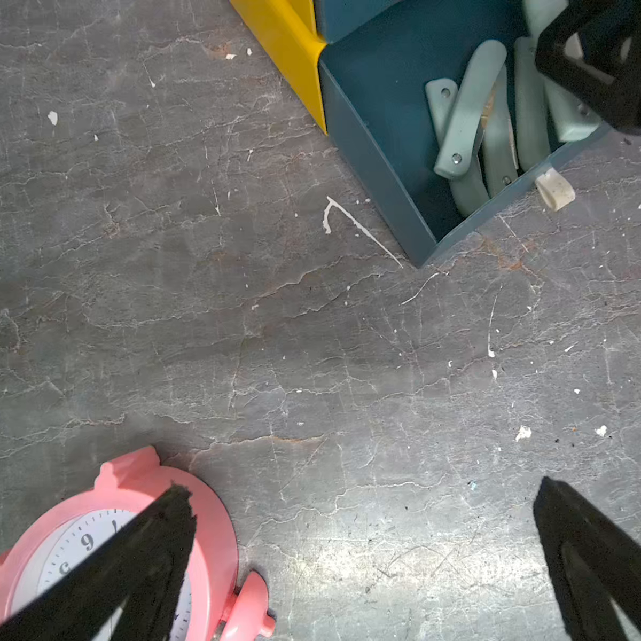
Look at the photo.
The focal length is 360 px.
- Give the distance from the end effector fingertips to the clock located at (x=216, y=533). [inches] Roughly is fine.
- 6 inches
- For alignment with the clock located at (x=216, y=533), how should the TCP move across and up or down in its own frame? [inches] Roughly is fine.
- left by 3 inches, down by 4 inches
